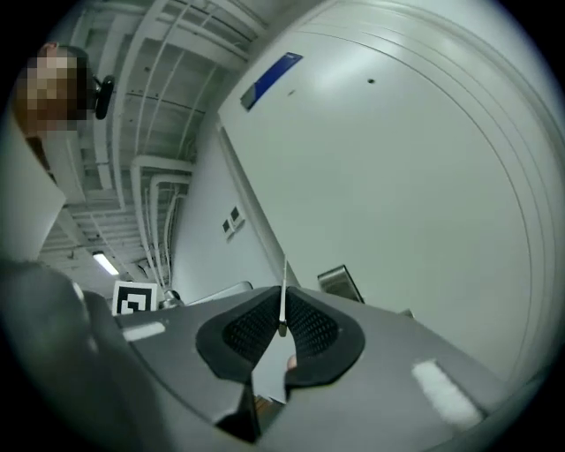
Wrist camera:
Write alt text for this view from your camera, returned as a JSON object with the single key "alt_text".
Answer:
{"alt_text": "Fisheye view past dark gripper fingers toward a large white surface with a blue strip, in a room with exposed white ceiling pipes and a person at the left edge."}
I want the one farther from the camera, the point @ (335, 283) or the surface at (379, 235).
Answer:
The point @ (335, 283) is the farther one.
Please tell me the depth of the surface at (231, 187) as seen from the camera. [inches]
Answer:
23.6 inches.
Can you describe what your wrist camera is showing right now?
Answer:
My dark, textured gripper fingers are in the foreground, pointing toward a large, smooth white surface with a blue label or strip near its top. To the left are a white wall, a ceiling with exposed white pipes and beams, and a square black-and-white marker. Part of a person, with the face pixelated, is visible at the upper left.
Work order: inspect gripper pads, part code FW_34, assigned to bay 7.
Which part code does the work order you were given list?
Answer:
FW_34
